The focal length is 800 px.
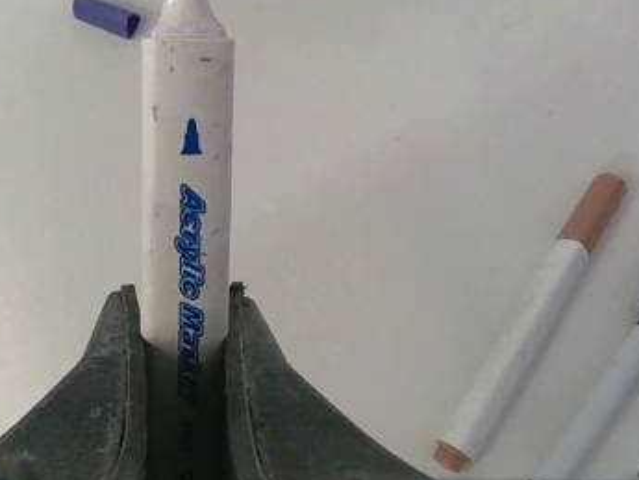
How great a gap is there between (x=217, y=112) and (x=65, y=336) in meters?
0.229

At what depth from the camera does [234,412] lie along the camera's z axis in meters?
0.095

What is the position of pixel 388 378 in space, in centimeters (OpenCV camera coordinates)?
(2.4, 5.1, 30.0)

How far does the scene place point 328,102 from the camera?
0.336 m

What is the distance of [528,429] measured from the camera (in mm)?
292

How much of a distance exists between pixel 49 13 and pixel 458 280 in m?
0.220

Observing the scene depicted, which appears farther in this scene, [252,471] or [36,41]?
[36,41]

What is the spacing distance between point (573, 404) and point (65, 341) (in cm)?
18.9

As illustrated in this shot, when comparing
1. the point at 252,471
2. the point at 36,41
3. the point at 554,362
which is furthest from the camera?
the point at 36,41

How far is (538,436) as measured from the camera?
29.1cm

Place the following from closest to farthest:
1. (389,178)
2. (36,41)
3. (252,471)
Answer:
(252,471) < (389,178) < (36,41)

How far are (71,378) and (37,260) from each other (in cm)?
23.7

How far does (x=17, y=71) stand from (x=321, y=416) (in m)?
0.308

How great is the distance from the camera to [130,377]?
102 millimetres

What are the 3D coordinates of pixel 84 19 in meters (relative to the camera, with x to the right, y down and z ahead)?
(-0.108, -0.101, 0.352)

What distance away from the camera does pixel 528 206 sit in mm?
318

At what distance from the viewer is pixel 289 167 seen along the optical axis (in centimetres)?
32.8

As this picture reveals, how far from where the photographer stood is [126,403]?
93mm

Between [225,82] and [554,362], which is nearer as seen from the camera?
[225,82]

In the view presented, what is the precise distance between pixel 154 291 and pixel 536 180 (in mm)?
236

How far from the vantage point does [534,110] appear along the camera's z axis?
330 millimetres

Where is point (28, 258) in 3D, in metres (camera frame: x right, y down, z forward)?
(-0.122, 0.008, 0.321)

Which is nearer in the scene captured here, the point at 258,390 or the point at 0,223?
the point at 258,390
